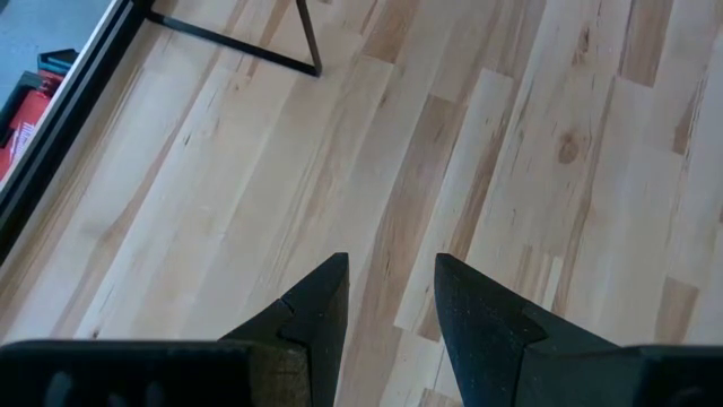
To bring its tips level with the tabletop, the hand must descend 24 cm.
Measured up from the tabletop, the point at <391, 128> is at 0 cm.
